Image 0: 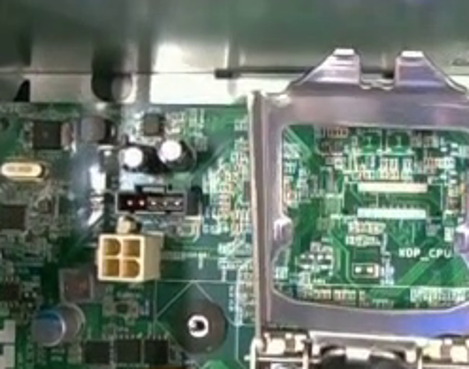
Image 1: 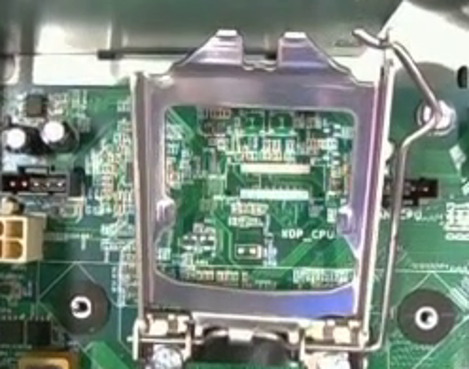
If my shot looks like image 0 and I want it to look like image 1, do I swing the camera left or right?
right
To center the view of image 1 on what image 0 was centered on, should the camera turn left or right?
left
